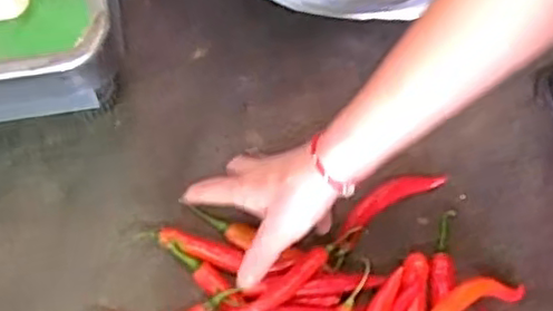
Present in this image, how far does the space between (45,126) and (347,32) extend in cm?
30.1

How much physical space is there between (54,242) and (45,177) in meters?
0.06

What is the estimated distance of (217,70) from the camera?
2.194 feet

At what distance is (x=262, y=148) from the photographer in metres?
0.64

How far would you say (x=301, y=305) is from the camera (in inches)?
22.04

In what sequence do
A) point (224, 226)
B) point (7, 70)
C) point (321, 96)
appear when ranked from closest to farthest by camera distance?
point (7, 70)
point (224, 226)
point (321, 96)

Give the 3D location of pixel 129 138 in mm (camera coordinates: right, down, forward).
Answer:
(-136, -16, 640)

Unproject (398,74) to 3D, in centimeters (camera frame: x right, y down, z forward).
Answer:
(7.4, -4.9, 42.8)

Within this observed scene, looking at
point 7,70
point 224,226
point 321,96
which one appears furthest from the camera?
point 321,96

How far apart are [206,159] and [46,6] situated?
0.20m

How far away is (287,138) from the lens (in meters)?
0.65

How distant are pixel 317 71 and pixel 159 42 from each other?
155 millimetres

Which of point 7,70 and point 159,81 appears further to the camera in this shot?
point 159,81

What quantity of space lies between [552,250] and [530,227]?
0.03 metres

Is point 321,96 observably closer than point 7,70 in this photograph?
No

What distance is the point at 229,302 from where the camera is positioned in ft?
1.79

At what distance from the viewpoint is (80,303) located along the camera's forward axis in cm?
57.3

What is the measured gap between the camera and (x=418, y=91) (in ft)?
1.41

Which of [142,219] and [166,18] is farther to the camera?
[166,18]

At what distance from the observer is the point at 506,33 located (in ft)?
1.31

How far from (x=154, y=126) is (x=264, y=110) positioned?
10.4cm

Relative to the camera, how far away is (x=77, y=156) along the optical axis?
63.4 centimetres

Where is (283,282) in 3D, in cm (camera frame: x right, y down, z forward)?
(0.6, 10.1, 55.0)
